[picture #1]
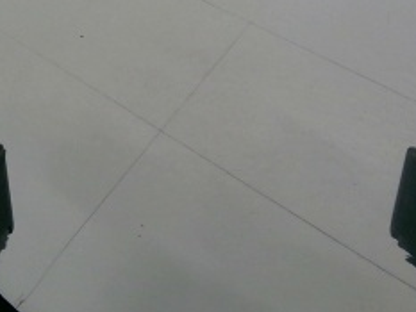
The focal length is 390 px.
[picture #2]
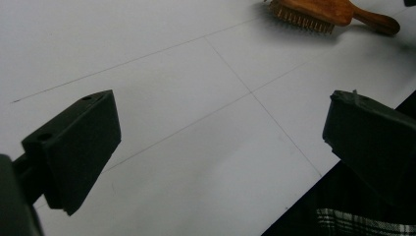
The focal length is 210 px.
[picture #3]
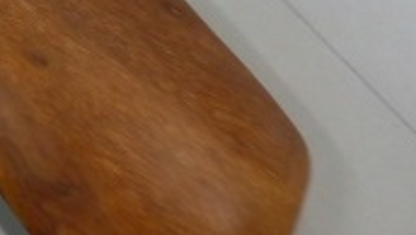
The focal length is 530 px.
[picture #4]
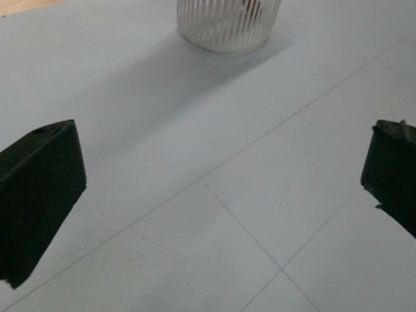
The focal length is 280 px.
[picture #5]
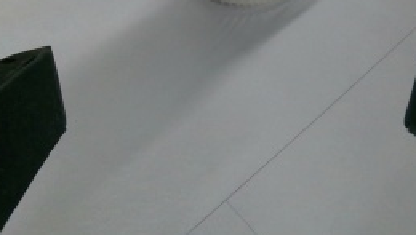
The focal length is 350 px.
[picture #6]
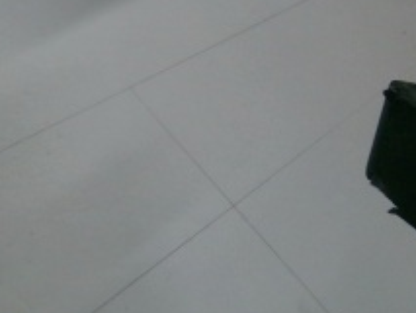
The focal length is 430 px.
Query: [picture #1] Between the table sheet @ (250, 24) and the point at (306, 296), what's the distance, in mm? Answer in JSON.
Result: {"value_mm": 158}
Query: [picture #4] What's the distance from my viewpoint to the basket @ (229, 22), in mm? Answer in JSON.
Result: {"value_mm": 298}
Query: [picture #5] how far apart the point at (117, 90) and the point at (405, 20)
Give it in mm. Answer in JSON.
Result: {"value_mm": 267}
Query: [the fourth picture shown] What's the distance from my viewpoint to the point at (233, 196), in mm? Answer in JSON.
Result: {"value_mm": 231}
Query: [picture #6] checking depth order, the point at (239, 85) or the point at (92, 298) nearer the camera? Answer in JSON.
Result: {"value": "point at (92, 298)"}
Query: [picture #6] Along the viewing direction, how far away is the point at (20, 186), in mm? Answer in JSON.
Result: {"value_mm": 200}
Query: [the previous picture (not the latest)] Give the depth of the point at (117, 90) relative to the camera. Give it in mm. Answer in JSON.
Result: {"value_mm": 247}
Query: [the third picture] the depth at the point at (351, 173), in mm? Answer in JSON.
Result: {"value_mm": 193}
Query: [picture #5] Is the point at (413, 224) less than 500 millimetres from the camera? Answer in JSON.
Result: {"value": true}
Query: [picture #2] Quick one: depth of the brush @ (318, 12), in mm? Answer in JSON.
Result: {"value_mm": 267}
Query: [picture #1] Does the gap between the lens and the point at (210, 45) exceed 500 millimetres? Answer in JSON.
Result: {"value": false}
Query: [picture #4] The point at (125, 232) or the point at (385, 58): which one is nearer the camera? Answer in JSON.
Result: {"value": "point at (125, 232)"}
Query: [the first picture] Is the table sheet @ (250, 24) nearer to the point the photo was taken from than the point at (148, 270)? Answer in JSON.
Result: {"value": false}
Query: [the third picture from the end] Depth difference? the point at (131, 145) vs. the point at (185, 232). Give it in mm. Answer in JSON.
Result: {"value_mm": 37}
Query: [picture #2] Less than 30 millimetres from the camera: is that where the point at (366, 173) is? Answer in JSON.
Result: {"value": false}
